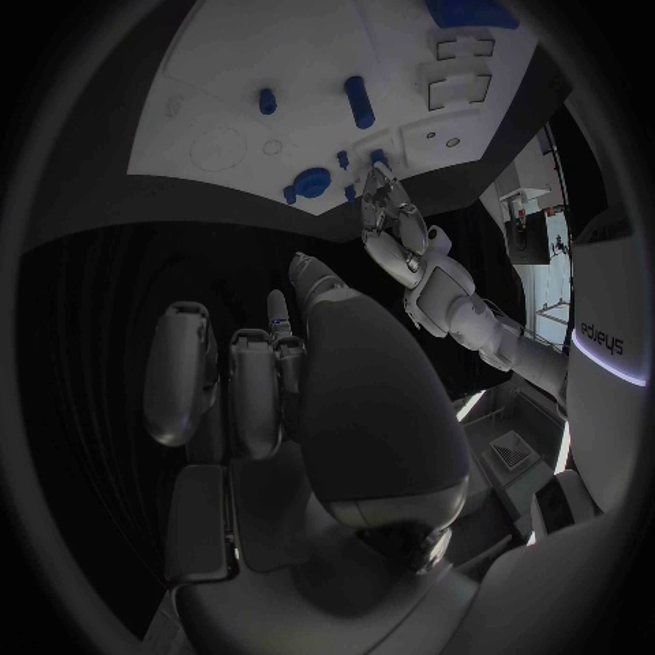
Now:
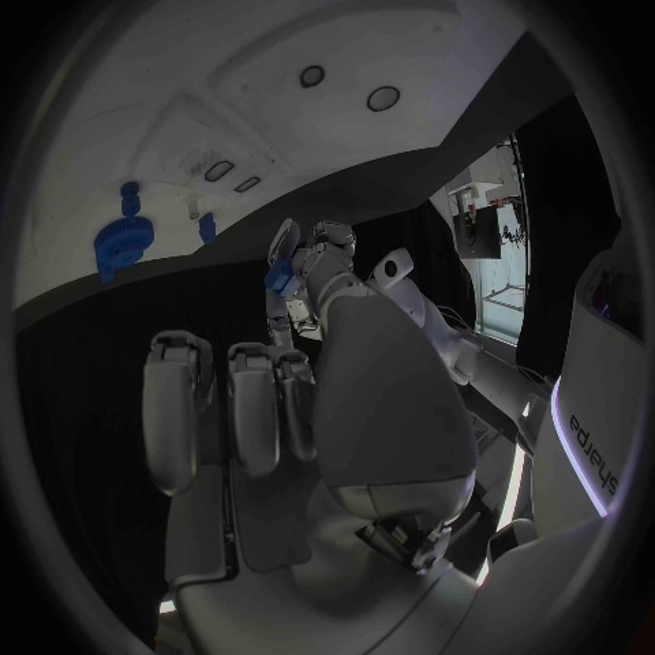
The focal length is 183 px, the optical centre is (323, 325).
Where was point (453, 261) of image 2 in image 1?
[505, 265]
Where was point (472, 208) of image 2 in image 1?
[522, 213]
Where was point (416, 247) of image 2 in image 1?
[470, 249]
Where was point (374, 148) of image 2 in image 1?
[444, 161]
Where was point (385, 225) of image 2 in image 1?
[442, 227]
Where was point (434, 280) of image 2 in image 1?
[487, 281]
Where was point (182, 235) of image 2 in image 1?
[327, 194]
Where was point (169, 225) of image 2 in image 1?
[330, 184]
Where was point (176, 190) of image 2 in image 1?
[353, 163]
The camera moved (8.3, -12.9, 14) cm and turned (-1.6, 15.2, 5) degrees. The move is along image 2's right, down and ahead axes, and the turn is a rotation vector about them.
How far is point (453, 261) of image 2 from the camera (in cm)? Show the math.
In image 1: (505, 265)
Lens distortion: too large to triangulate
Depth by eye ~ 117.6 cm
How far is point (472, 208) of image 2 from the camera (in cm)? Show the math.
In image 1: (522, 213)
Lens distortion: too large to triangulate
Depth by eye ~ 104.4 cm
